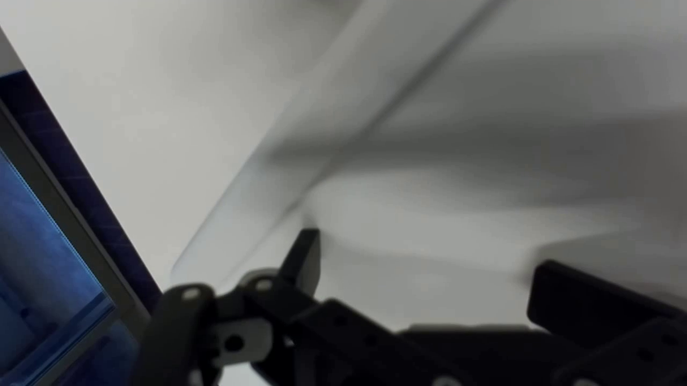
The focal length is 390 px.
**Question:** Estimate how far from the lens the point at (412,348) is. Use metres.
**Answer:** 0.078 metres

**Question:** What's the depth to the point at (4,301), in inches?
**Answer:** 98.0 inches

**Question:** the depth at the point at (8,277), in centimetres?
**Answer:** 253.9 centimetres

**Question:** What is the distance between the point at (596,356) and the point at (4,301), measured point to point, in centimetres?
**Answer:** 333.1 centimetres

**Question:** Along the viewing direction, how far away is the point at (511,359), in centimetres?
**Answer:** 8.7 centimetres

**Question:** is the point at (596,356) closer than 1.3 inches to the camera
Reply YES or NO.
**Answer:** NO

